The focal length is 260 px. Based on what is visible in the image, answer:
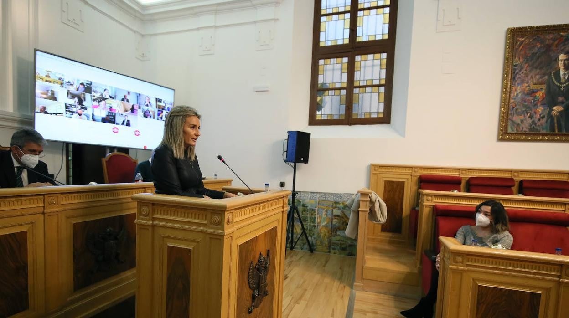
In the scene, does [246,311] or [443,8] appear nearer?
[246,311]

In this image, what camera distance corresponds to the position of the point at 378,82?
4141mm

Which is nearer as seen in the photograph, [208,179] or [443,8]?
[208,179]

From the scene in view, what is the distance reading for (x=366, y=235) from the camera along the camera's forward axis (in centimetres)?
280

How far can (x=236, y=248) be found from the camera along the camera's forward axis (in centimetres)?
126

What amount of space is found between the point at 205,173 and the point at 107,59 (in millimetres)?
2396

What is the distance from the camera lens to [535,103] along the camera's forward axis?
11.1ft

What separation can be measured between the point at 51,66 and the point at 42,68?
85mm

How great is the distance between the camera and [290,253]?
3877mm

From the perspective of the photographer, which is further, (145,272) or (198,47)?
(198,47)

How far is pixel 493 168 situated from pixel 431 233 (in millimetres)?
1655

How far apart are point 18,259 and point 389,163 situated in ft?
12.6

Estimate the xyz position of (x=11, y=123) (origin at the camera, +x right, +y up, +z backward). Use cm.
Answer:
(-306, 40, -295)

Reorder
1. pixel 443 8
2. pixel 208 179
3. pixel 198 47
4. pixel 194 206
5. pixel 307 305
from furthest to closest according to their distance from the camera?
pixel 198 47 → pixel 443 8 → pixel 208 179 → pixel 307 305 → pixel 194 206

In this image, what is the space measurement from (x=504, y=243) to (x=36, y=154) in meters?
3.76

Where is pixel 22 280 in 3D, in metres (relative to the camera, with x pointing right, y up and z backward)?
(-1.58, -0.74, -1.58)

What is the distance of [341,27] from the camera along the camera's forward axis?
4.28 meters

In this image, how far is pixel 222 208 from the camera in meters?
1.15

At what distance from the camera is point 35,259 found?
164 centimetres

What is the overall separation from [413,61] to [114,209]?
4001 millimetres

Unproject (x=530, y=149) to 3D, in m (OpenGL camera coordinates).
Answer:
(3.18, 0.12, -3.40)

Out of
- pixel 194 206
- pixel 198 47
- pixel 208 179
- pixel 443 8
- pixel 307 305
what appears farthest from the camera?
pixel 198 47

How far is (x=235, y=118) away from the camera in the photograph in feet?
14.6
